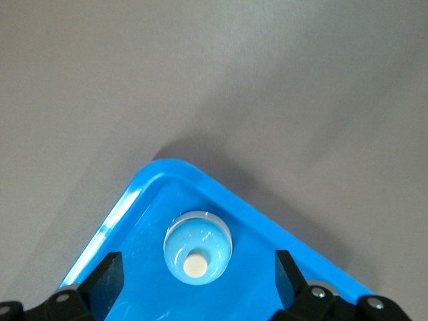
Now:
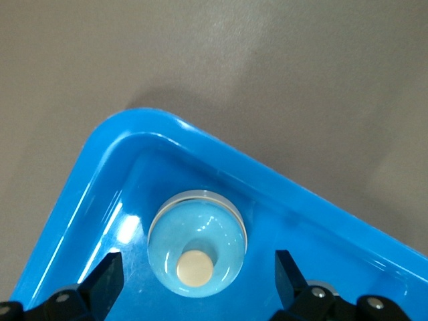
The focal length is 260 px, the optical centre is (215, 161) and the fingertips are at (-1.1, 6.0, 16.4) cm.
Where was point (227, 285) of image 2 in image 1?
[214, 279]
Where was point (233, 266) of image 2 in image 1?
[220, 267]
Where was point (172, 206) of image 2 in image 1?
[183, 222]
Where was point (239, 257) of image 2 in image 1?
[225, 262]
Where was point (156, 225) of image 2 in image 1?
[171, 233]
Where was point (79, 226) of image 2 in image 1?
[120, 229]
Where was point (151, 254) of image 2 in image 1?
[166, 251]
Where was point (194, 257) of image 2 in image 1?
[195, 258]
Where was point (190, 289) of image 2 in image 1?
[190, 278]
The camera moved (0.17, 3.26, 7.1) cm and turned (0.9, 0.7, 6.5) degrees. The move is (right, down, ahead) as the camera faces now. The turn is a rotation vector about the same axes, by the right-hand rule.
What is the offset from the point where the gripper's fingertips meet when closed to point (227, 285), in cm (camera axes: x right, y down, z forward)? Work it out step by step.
Match in image 1: (214, 279)
Lens distortion: small
With the camera's turn undone = (214, 279) rotated by (-0.9, -0.7, -6.5) degrees = (225, 283)
Shift in x = 225 - 227 = -2 px, too small to triangulate
Depth by eye ≈ 15.1 cm
Right of the camera = (x - centre x) * depth / focal length = (227 - 215) * 15.1 / 260 = 0.7 cm
Down from the camera = (y - centre y) * depth / focal length = (285 - 161) * 15.1 / 260 = 7.2 cm
Offset = (right, down, depth) - fingertips = (0.7, 7.2, 15.1) - (-1.1, 6.0, 16.4) = (1.8, 1.2, -1.3) cm
Is that point where the fingertips would close? maybe
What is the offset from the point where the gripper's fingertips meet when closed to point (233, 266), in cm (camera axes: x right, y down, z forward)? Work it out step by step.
Match in image 1: (220, 267)
Lens distortion: small
With the camera's turn undone = (220, 267) rotated by (-0.9, -0.7, -6.5) degrees = (229, 271)
Shift in y = 271 - 266 = 5 px, too small to triangulate
Depth by eye ≈ 14.7 cm
Right of the camera = (x - centre x) * depth / focal length = (233 - 215) * 14.7 / 260 = 1.0 cm
Down from the camera = (y - centre y) * depth / focal length = (266 - 161) * 14.7 / 260 = 5.9 cm
Offset = (right, down, depth) - fingertips = (1.0, 5.9, 14.7) - (-1.1, 6.0, 16.4) = (2.1, -0.1, -1.7) cm
Is that point where the fingertips would close? maybe
